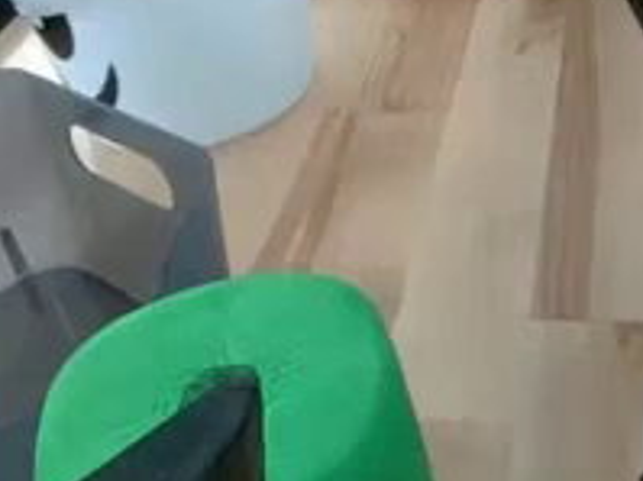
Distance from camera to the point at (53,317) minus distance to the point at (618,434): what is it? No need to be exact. 9 cm
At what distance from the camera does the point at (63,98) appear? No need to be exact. 34 cm
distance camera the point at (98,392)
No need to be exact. 23 cm
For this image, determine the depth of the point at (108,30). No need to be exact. 41 cm
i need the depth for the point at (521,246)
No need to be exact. 36 cm
